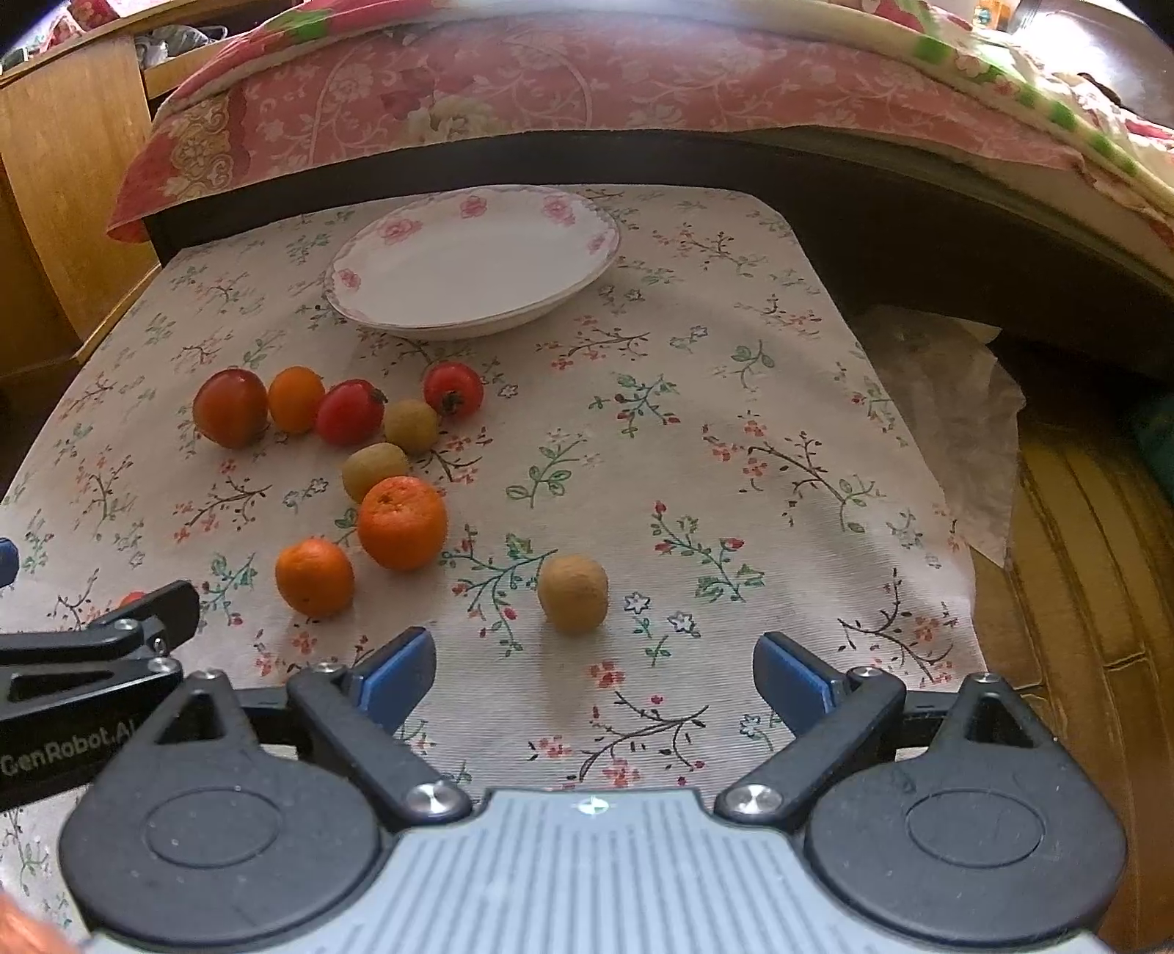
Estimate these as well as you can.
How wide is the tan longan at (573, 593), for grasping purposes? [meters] 0.024 m
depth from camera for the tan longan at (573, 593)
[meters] 0.184 m
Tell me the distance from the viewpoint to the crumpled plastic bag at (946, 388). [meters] 0.613 m
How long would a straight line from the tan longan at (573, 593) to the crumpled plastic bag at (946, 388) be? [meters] 0.676 m
